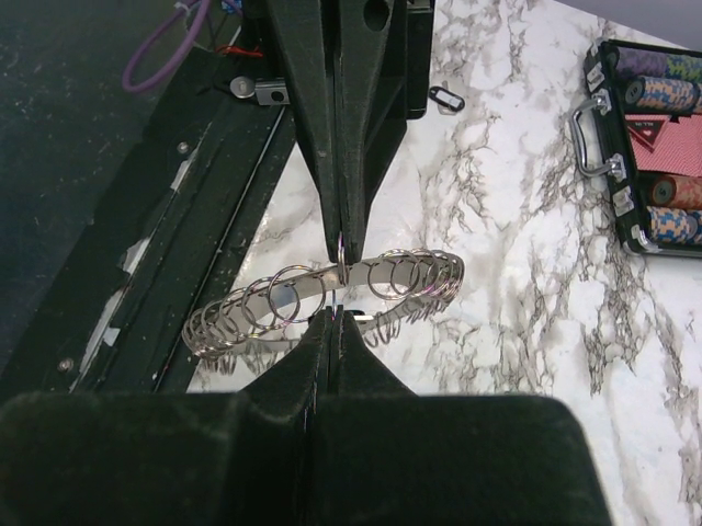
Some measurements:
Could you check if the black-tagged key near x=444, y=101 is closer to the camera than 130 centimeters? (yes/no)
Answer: yes
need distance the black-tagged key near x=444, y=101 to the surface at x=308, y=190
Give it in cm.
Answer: 21.1 centimeters
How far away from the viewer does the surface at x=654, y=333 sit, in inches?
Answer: 18.3 inches
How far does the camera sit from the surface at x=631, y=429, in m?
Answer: 0.426 meters
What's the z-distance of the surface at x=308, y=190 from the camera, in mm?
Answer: 465 millimeters
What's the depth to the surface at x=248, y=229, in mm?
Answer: 444 millimeters
